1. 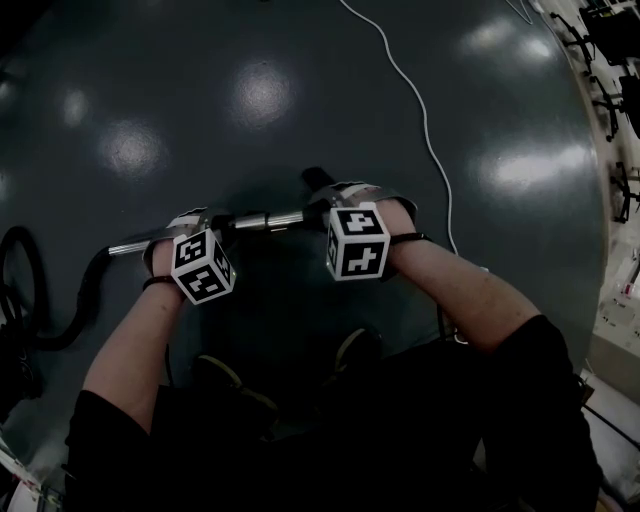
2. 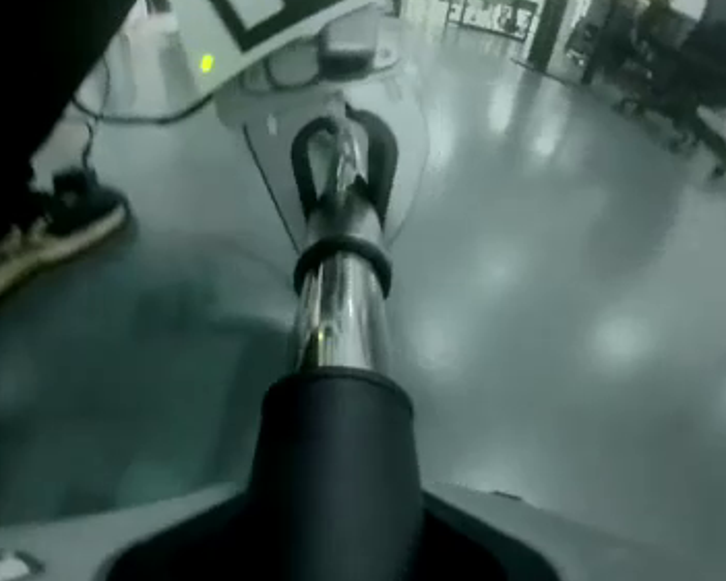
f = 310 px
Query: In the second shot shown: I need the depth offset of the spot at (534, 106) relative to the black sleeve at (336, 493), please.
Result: 86.6 centimetres
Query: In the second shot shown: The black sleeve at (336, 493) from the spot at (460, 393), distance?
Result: 24.0 centimetres
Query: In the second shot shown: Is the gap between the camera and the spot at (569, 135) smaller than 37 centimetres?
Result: no
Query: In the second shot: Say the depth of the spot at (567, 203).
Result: 52.4 centimetres
